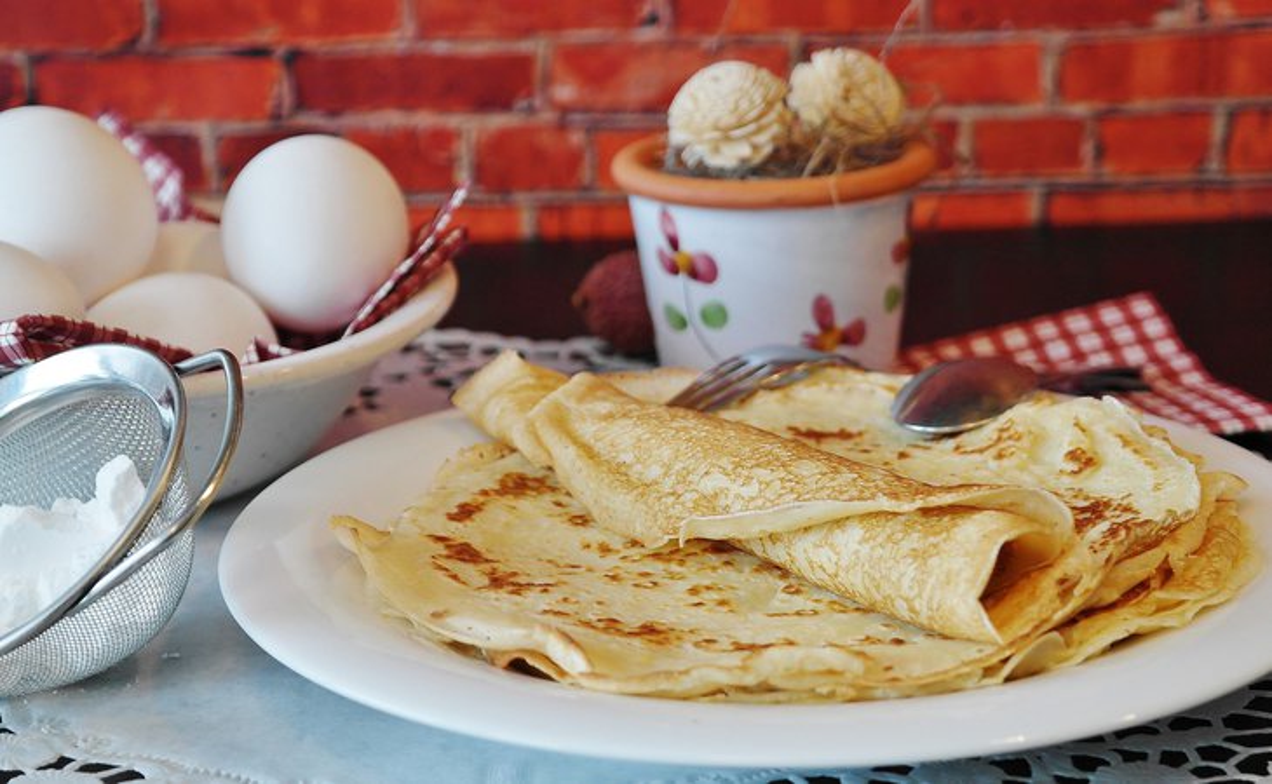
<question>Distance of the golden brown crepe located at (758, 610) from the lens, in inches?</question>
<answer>21.0in.</answer>
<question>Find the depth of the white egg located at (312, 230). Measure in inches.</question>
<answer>26.2in.</answer>
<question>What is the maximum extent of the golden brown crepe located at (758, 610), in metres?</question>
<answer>0.210m.</answer>
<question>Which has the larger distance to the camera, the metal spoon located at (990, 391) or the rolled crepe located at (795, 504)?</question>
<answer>The metal spoon.</answer>
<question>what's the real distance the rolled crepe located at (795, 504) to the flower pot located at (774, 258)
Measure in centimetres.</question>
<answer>18.8cm.</answer>
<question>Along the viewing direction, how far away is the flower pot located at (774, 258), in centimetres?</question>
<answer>70.6cm.</answer>
